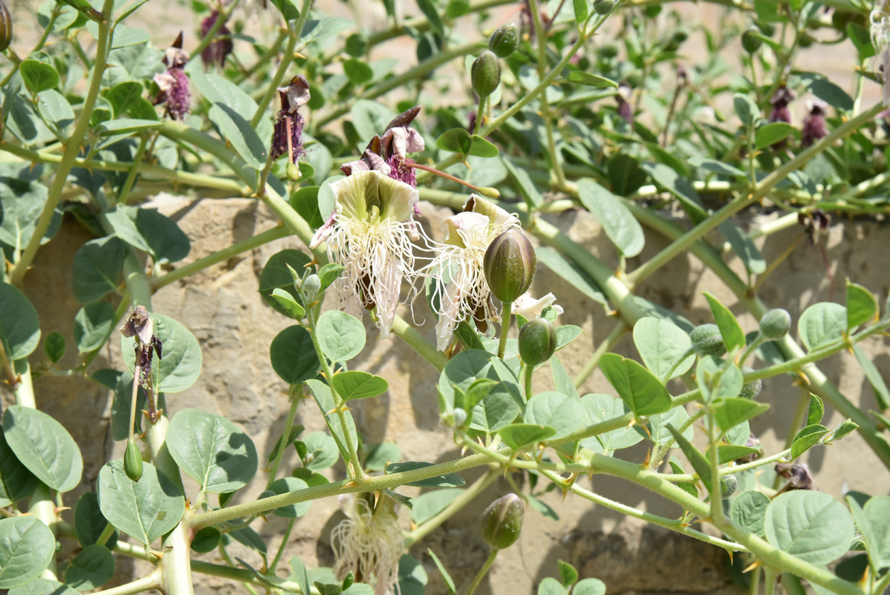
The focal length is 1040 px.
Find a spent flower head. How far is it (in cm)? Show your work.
Position in the image: (370, 243)
Endpoints: (370, 170), (381, 338)
Size in the image = sqrt((381 - 370)**2 + (338 - 170)**2) = 168 px
Real size ~ 5.3 cm
Depth = focal length * real size / size in the image = 1040 * 5.3 / 168 = 32.8 cm
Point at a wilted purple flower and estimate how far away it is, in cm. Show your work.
Position in the image: (290, 119)
Endpoints: (290, 161), (297, 75)
Size in the image = sqrt((297 - 290)**2 + (161 - 75)**2) = 86 px
Real size ~ 3.1 cm
Depth = focal length * real size / size in the image = 1040 * 3.1 / 86 = 37.5 cm
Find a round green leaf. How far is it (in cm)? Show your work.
Position in the image: (212, 450)
Endpoints: (171, 419), (250, 479)
Size in the image = sqrt((250 - 171)**2 + (479 - 419)**2) = 99 px
Real size ~ 3.4 cm
Depth = focal length * real size / size in the image = 1040 * 3.4 / 99 = 35.7 cm
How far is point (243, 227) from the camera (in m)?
0.49
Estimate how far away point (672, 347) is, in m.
0.30
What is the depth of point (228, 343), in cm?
47.4
